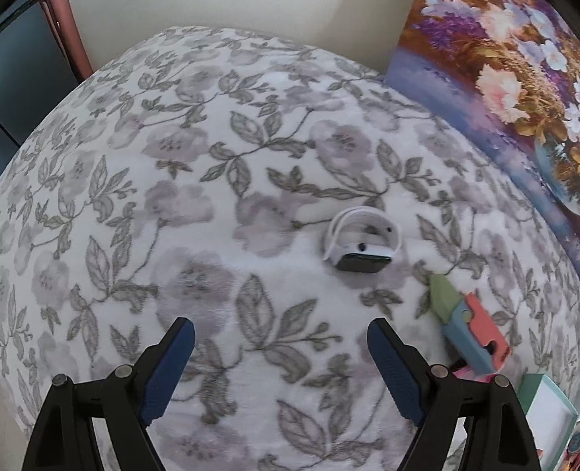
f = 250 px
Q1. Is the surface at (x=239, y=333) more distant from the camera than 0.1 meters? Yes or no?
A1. Yes.

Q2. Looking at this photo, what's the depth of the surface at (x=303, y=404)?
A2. 0.144 meters.

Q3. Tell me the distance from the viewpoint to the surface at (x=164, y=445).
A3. 0.118 meters.

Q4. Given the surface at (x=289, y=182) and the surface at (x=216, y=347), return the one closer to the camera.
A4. The surface at (x=216, y=347).

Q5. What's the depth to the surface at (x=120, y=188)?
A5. 0.198 meters.

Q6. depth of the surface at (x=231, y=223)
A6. 0.191 meters.

